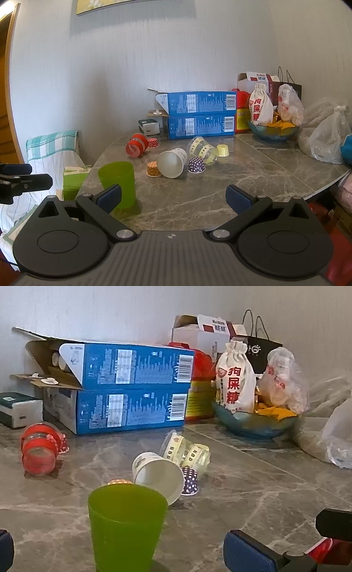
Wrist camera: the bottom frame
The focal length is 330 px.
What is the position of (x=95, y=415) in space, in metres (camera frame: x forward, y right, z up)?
(0.708, -0.177, 0.031)

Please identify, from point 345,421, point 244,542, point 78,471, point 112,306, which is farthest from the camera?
point 112,306

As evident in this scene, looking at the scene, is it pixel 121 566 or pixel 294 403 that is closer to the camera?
pixel 121 566

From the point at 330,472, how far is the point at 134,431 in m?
0.47

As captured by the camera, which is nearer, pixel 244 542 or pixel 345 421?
pixel 244 542

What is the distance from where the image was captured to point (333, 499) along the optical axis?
0.54 meters

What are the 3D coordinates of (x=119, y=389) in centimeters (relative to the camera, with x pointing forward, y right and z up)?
(72.2, -12.5, 8.9)

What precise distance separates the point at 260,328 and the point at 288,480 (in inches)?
33.29

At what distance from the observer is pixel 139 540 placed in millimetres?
272

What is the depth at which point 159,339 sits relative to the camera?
108.1 cm

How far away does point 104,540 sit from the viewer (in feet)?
0.89

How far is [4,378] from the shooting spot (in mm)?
778

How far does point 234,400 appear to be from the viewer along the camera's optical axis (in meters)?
0.80

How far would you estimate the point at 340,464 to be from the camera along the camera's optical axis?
71.0cm

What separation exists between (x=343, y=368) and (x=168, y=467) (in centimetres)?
90.2

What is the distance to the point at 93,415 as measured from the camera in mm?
702

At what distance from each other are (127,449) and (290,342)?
85.8 cm

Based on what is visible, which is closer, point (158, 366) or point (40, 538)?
point (40, 538)

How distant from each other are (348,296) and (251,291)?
0.43 meters

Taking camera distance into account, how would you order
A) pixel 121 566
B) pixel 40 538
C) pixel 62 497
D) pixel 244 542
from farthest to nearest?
1. pixel 62 497
2. pixel 40 538
3. pixel 121 566
4. pixel 244 542

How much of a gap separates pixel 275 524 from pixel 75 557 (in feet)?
0.93

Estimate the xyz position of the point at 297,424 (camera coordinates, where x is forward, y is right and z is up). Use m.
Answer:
(0.825, 0.325, 0.017)

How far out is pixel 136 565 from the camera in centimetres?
28.6
